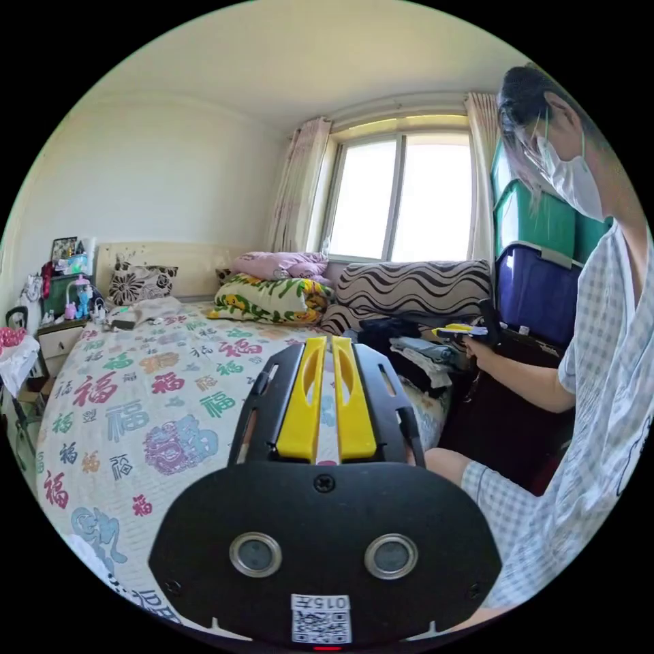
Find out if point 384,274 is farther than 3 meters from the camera no
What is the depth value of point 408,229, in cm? 161.4 centimeters from the camera.
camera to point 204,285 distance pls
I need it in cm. Looks like 201.3 centimeters.
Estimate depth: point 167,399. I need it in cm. That's 50.2 centimeters.
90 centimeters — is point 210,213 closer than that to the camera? no
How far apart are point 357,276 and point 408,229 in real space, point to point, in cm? Approximately 79.3 centimeters.
